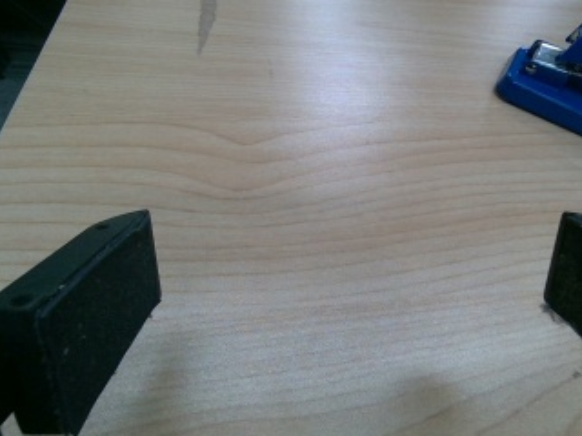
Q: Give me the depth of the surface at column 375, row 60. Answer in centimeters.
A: roughly 20.9 centimeters
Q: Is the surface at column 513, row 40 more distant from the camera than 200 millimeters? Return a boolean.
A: true
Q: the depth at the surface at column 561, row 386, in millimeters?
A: roughly 111 millimeters
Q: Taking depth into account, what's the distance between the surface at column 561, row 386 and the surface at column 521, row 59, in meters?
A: roughly 0.171 meters
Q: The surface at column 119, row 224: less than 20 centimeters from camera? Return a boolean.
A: true
